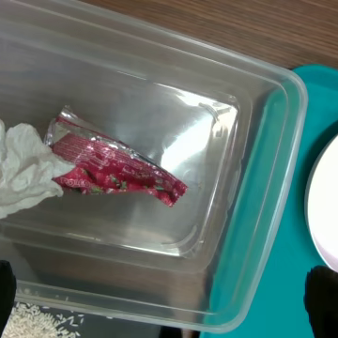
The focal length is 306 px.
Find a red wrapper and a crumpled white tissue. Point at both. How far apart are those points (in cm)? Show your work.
Red wrapper: at (118, 169), depth ≈ 25.9 cm
Crumpled white tissue: at (2, 169), depth ≈ 24.5 cm
Gap across the image ≈ 9.2 cm
Depth gap = 25.9 − 24.5 = 1.4 cm
Distance = √(gap across the image² + depth gap²) = √(9.2² + 1.4²) = 9.3 cm
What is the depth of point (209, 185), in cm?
30.6
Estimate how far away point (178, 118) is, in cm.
29.4
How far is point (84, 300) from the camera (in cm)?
20.3
